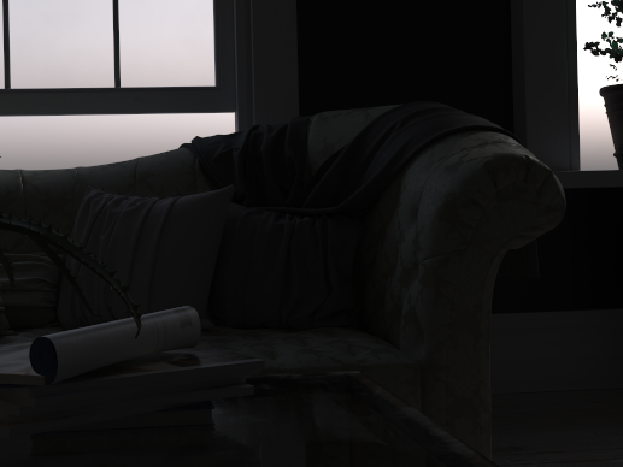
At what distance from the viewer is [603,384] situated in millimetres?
4590

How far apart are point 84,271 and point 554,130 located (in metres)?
2.11

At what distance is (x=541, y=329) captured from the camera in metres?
4.55

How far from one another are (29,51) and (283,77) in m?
1.00

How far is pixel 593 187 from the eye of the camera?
4282 mm

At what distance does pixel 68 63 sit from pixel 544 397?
2.33 metres

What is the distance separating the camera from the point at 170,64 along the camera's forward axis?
13.8ft

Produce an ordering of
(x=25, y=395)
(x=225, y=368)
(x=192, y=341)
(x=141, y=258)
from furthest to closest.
(x=141, y=258), (x=192, y=341), (x=225, y=368), (x=25, y=395)

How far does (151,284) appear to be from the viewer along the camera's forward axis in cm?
315

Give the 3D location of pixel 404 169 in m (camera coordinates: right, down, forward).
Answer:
(0.27, -0.19, 3.15)

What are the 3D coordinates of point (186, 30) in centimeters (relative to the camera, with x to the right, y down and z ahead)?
(-50, -81, 421)

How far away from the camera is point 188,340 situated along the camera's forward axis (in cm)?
144

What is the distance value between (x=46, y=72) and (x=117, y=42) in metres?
0.30

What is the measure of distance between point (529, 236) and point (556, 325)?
1881 mm

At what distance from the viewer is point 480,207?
9.01 ft

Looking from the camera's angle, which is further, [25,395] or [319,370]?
[319,370]

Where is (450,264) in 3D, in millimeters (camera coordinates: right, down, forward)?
(349, 77, 2741)

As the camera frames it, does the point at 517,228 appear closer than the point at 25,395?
No

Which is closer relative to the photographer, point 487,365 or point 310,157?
point 487,365

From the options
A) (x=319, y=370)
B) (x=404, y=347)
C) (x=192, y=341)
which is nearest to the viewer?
(x=192, y=341)

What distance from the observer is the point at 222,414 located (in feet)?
4.70

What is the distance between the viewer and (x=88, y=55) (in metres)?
4.14

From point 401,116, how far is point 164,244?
2.74 ft
